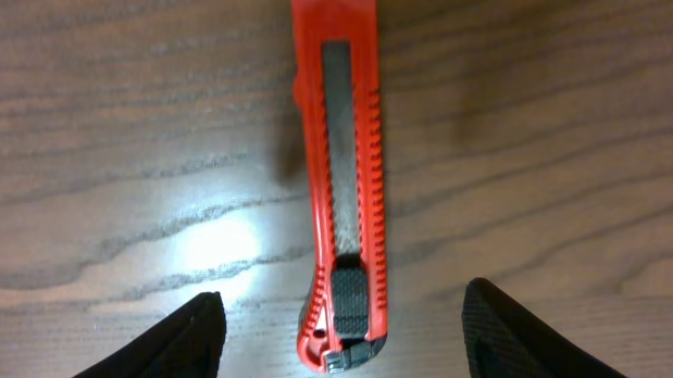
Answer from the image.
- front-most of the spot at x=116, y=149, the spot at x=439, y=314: the spot at x=116, y=149
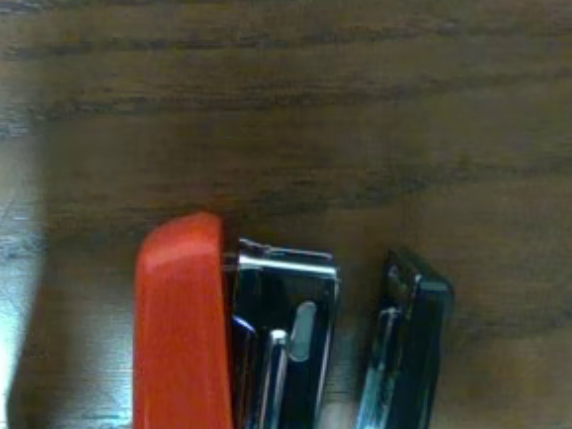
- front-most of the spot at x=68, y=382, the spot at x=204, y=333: the spot at x=204, y=333
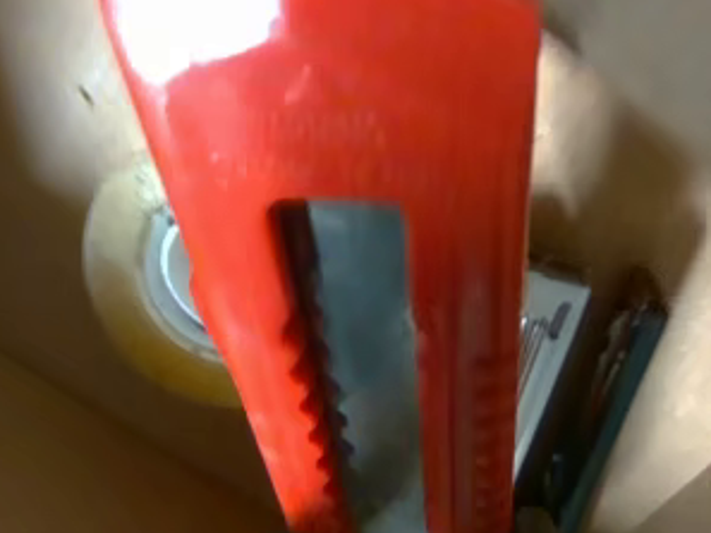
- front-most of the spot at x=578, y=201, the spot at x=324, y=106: the spot at x=324, y=106
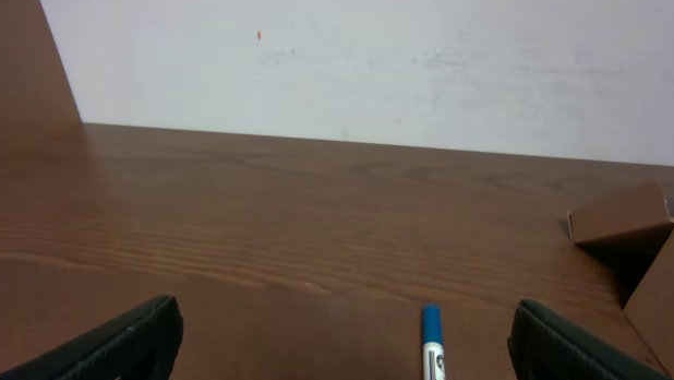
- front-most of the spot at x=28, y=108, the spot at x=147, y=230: the spot at x=147, y=230
